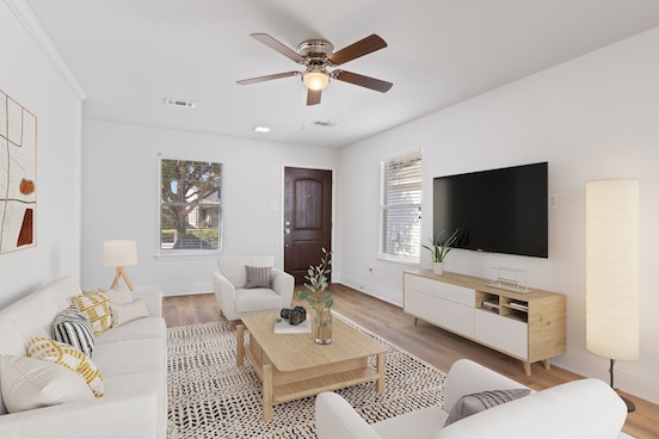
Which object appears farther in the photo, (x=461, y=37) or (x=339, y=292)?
(x=339, y=292)

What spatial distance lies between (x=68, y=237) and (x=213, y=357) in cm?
206

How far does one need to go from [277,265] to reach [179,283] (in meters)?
1.66

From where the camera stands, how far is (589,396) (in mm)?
1011

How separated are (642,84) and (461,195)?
175cm

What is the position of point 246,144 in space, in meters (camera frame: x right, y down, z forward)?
(-1.42, -1.28, 5.99)

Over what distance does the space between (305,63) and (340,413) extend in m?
2.37

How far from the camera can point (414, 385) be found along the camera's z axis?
2685 mm

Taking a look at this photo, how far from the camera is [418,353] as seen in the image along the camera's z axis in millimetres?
3347

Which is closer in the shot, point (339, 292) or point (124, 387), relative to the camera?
point (124, 387)

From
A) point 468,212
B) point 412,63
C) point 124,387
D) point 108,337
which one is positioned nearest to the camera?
point 124,387

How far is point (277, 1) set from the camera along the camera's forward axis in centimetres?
224

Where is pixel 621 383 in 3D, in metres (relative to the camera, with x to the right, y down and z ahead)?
(2.25, 1.27, 2.75)

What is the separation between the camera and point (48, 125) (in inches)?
116

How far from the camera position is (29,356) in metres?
1.61

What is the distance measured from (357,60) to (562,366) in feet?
10.6

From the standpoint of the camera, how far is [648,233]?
2624mm

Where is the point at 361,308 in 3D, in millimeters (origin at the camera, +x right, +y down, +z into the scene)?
(443, 1255, 4963)

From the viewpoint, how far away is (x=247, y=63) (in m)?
3.12

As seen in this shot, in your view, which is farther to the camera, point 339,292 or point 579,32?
point 339,292

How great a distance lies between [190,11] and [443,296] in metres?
3.35

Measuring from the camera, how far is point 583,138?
2994 millimetres

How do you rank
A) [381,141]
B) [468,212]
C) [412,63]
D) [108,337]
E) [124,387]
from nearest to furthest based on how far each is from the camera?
1. [124,387]
2. [108,337]
3. [412,63]
4. [468,212]
5. [381,141]
